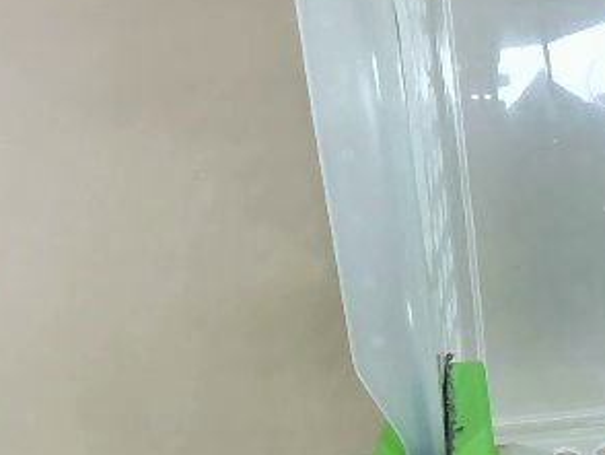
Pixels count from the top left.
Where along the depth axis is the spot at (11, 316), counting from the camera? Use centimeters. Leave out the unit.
25.0
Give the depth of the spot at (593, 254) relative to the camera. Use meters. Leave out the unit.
0.192
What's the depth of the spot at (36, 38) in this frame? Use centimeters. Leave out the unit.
21.6
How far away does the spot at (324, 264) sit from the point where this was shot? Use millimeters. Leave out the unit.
213
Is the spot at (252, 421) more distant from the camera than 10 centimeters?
yes
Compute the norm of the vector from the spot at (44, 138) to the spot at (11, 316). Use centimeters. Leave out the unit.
6.7
